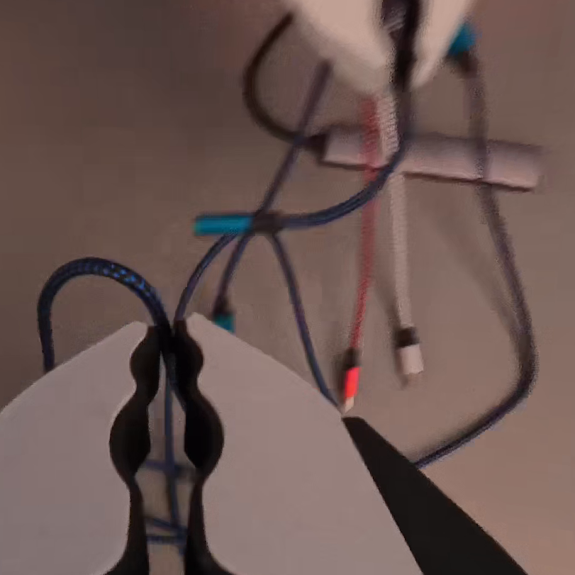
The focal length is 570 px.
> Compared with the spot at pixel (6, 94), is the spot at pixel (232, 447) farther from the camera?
No.
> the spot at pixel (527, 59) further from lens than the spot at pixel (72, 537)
Yes.
